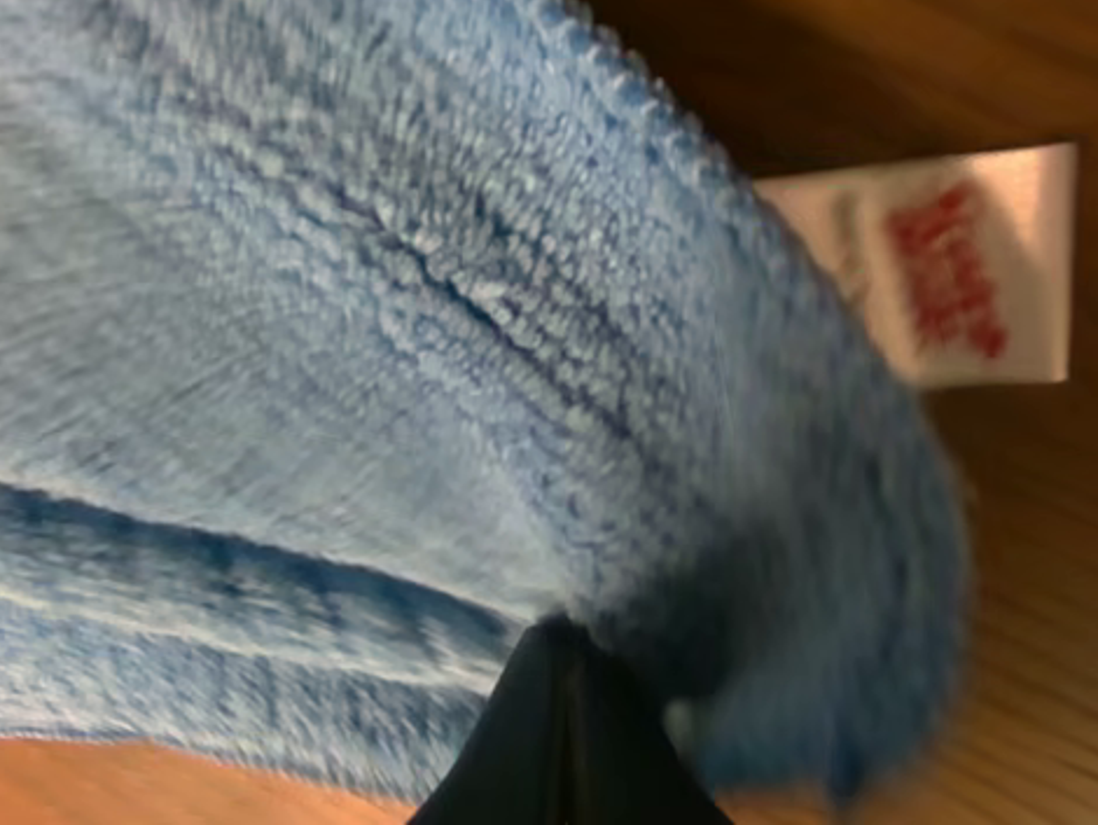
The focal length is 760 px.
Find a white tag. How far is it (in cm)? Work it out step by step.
Location: (935, 237)
Edge pixels: (916, 163), (940, 383)
Apparent span = √((940 − 916)² + (383 − 163)²) = 221 px
Actual span ≈ 2.1 cm
Depth = focal length × actual span / apparent span = 760 × 2.1 / 221 = 7.2 cm
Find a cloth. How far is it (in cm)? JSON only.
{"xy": [349, 361], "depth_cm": 9.0}
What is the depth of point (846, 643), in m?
0.087
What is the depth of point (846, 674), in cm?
8.8
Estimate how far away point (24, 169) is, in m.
0.091
